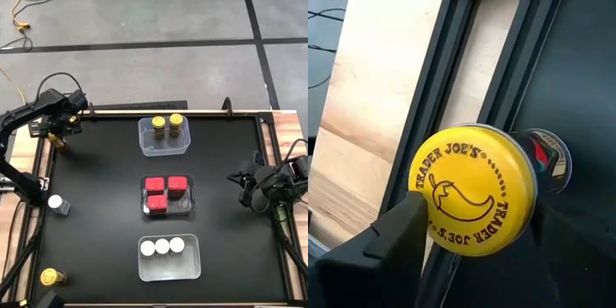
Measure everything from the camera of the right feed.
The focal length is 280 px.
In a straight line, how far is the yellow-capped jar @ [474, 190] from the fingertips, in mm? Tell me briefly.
The yellow-capped jar @ [474, 190] lies roughly 18 mm from the fingertips.
